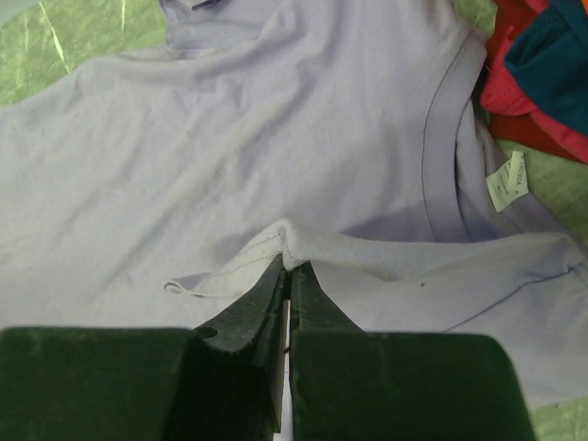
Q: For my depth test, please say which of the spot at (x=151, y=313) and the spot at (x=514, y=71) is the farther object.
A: The spot at (x=151, y=313)
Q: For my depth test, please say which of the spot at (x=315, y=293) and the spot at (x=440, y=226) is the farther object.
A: The spot at (x=440, y=226)
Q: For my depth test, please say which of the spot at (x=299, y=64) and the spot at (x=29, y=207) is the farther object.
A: The spot at (x=29, y=207)
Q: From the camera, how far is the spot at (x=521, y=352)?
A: Approximately 22.1 centimetres
